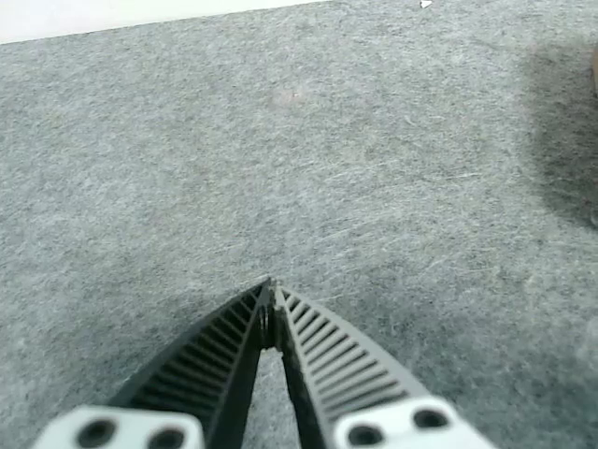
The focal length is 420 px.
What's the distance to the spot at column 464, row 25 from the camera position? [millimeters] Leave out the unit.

330

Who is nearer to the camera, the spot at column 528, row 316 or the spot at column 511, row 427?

spot at column 511, row 427

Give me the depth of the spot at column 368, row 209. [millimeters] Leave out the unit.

233

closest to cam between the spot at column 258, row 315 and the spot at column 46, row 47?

spot at column 258, row 315

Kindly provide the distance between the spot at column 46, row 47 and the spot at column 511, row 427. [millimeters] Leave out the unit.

490

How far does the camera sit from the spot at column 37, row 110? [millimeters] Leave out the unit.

348

